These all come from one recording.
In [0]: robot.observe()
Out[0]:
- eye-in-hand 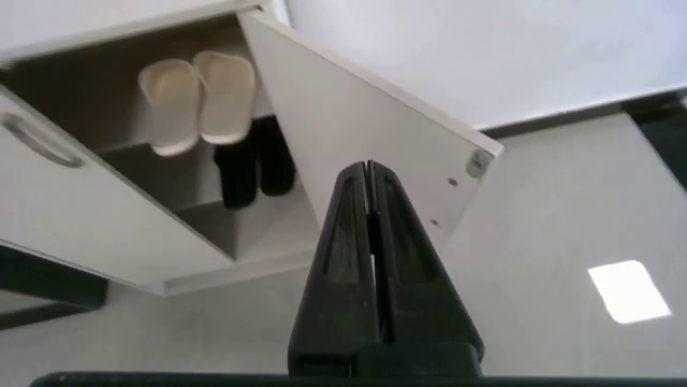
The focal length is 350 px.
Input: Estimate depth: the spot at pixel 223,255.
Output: 83.1 cm
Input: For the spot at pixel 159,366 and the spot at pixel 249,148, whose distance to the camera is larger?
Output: The spot at pixel 159,366
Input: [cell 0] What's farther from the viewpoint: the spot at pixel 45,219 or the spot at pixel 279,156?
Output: The spot at pixel 279,156
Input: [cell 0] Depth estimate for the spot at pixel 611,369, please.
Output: 75.9 cm
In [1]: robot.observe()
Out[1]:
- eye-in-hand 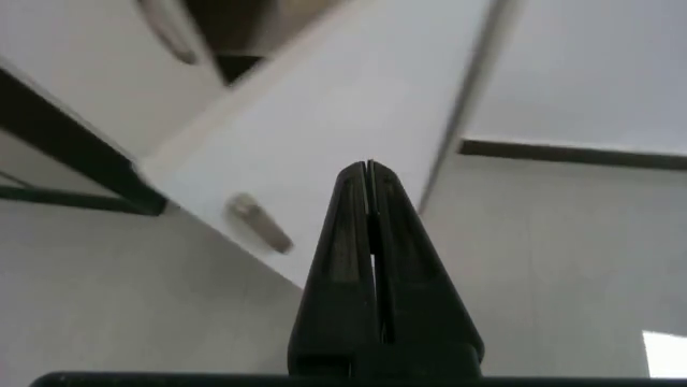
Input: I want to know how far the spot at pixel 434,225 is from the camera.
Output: 86.6 cm
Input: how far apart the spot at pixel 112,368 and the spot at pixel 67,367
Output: 12.9 cm
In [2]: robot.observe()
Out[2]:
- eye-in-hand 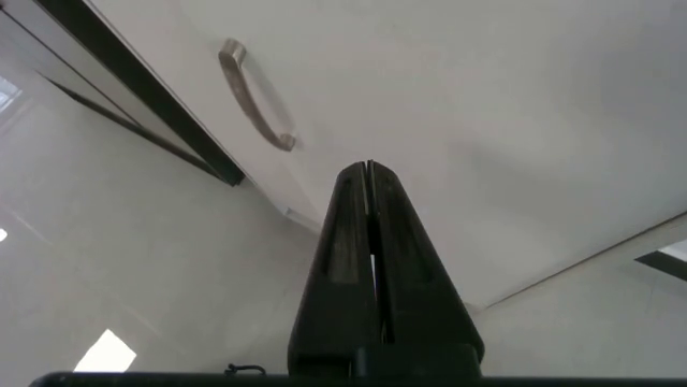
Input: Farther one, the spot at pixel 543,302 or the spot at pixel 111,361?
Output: The spot at pixel 111,361
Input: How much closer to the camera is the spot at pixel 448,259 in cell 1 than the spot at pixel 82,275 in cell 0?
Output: 13.8 cm
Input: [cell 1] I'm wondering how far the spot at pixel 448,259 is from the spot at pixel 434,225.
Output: 8.9 cm
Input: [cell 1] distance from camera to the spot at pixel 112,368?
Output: 85.6 cm
